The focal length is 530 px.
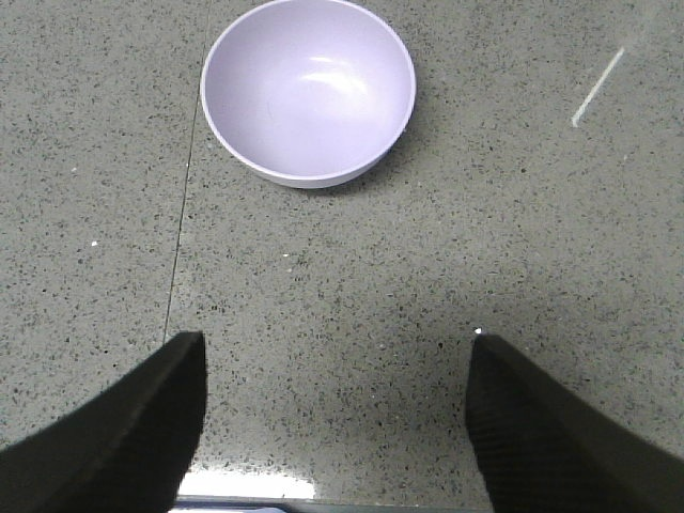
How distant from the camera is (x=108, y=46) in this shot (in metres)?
0.41

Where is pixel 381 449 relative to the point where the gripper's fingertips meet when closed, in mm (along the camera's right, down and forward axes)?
(23, 94, 194)

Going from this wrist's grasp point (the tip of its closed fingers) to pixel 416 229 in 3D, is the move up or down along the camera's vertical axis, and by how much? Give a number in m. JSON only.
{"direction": "up", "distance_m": 0.037}

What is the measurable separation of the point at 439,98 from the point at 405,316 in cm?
16.6

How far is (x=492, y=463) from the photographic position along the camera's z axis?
0.343 ft

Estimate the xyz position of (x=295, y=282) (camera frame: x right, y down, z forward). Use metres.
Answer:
(-0.031, 0.028, 0.347)

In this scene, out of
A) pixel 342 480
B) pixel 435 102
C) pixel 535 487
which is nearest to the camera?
pixel 535 487

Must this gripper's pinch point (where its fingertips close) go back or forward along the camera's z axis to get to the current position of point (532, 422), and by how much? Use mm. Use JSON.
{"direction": "back", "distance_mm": 33}

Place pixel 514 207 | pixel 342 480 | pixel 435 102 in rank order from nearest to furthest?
pixel 342 480
pixel 514 207
pixel 435 102

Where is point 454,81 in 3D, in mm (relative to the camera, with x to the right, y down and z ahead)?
(84, -119, 399)

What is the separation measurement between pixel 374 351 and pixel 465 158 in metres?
0.15

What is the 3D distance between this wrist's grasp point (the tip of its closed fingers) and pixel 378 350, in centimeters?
21.8

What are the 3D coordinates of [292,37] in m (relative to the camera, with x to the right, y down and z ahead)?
(-0.035, -0.139, 0.367)

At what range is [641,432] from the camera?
31.9 cm

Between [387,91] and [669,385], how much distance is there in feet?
0.84

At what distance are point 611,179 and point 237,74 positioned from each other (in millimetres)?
268

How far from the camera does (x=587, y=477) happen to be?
0.07m

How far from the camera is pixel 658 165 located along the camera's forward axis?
14.89 inches

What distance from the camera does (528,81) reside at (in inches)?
15.76

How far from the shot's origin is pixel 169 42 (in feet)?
1.34

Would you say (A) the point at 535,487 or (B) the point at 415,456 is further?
(B) the point at 415,456

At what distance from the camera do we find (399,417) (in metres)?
0.32

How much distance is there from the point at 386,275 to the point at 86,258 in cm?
19.9

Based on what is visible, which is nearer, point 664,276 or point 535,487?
point 535,487

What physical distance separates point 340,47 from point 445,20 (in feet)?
0.33

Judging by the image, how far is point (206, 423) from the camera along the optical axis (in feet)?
1.05

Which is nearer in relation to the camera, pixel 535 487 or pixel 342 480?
pixel 535 487
